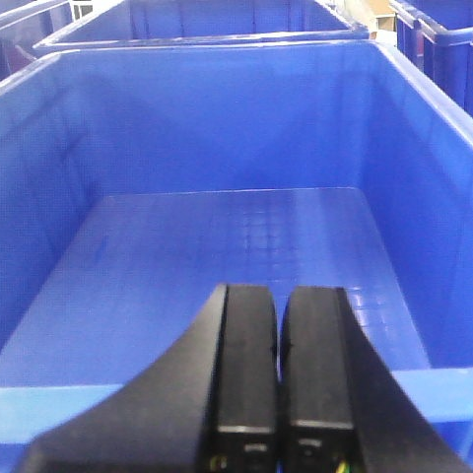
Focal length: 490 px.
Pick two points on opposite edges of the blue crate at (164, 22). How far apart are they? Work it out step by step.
Actual size ≈ 35.3 cm
Endpoints: (63, 28), (340, 14)
Size in pixels = √((340 − 63)² + (28 − 14)²) = 277 px
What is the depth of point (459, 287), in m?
0.272
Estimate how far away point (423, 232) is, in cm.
33.1
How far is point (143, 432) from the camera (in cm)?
6.9
